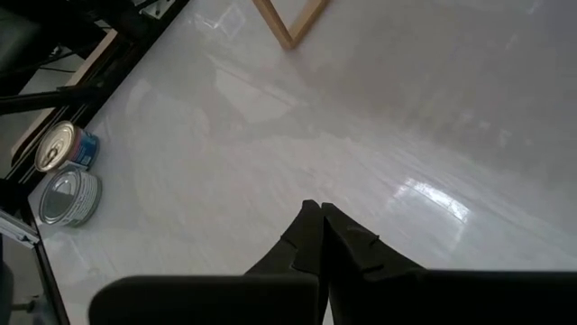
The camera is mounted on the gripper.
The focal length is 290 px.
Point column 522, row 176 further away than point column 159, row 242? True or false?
false
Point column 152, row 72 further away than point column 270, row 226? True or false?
true
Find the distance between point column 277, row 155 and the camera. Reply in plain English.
The distance between the lens and point column 277, row 155 is 32.5 cm.
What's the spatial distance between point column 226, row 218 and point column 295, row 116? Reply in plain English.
The estimated distance from point column 295, row 116 to point column 226, row 218 is 13.9 cm.
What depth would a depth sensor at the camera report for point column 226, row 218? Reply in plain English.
In this image, the depth of point column 226, row 218 is roughly 32.1 cm.
